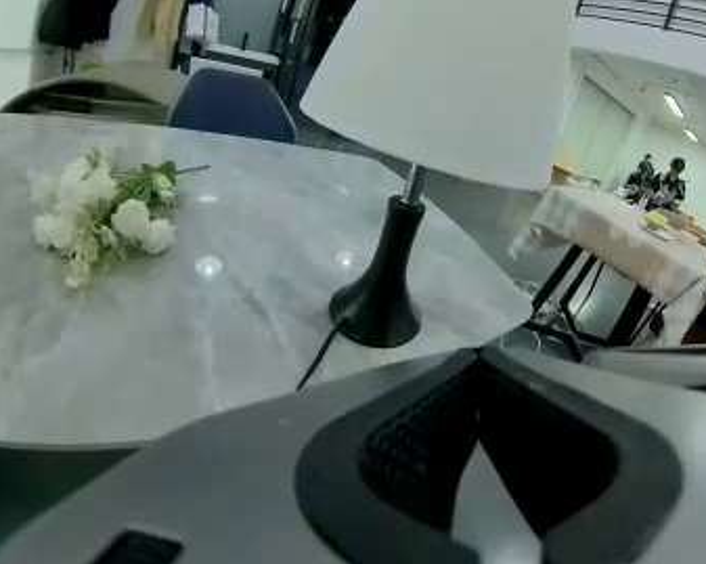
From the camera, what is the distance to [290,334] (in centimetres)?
31.8

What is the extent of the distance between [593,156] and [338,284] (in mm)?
5774

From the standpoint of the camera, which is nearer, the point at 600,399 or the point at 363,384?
the point at 600,399

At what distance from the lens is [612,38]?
7.733 ft

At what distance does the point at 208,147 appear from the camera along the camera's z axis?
0.628 meters

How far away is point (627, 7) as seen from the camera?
202.4 cm

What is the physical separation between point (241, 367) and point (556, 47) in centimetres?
34.3

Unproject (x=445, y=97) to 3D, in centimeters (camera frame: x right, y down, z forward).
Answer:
(4.6, -10.0, 14.8)

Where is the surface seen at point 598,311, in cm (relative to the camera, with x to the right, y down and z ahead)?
(156.9, 28.7, 172.1)

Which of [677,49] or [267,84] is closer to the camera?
[267,84]

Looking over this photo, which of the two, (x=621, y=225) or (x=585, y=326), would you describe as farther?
(x=585, y=326)

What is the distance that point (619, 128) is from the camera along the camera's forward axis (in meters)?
3.716

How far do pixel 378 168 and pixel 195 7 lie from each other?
8.548ft

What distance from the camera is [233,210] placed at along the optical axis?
466 mm

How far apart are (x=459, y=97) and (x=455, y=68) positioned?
0.018 meters

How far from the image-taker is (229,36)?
2573 millimetres

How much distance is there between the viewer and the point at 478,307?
0.395m
